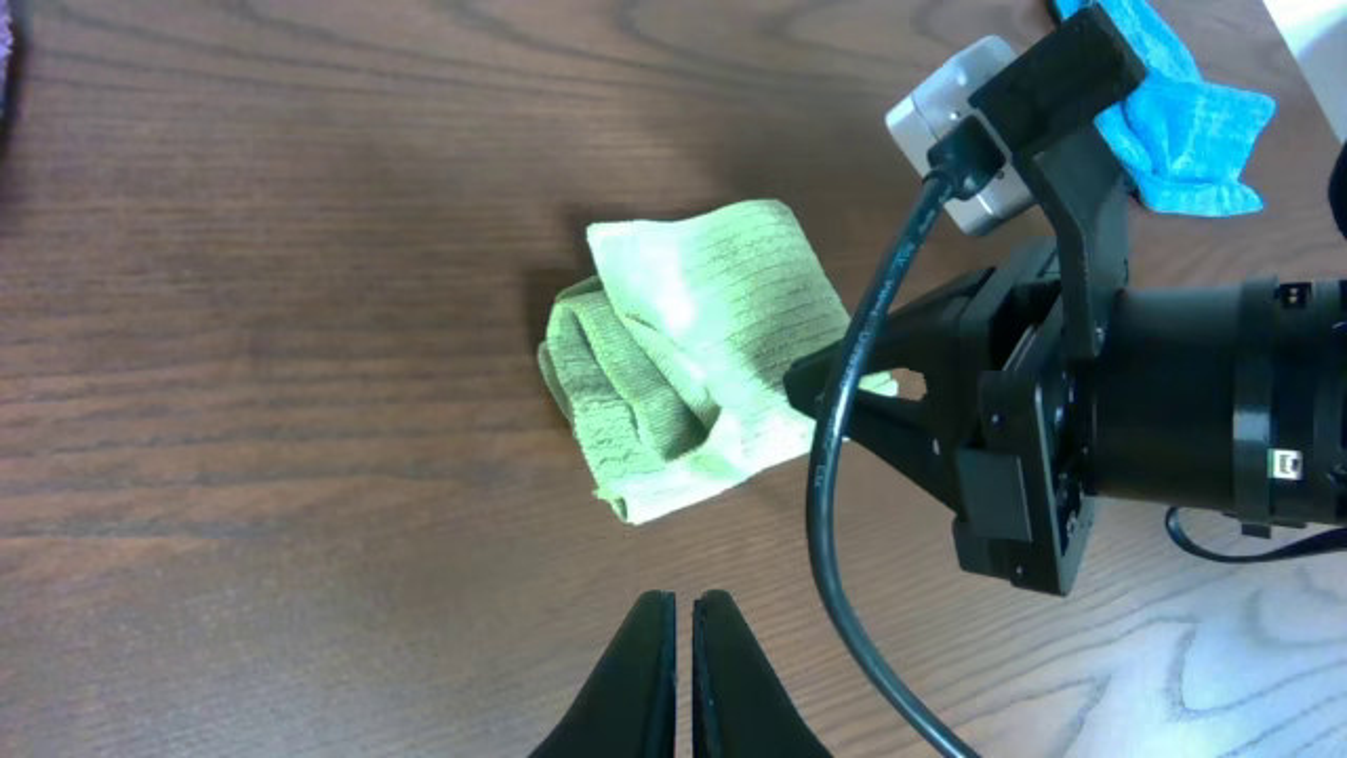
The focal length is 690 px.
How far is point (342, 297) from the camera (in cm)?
28.4
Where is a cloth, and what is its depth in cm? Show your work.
Pixel: (708, 304)
Endpoints: (638, 221), (752, 472)
Apparent size = √((752 − 638)² + (472 − 221)²) = 276 px
True size ≈ 11.6 cm
Depth = focal length × true size / apparent size = 690 × 11.6 / 276 = 29.0 cm
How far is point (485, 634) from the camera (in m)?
0.27
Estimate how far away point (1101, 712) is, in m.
0.37
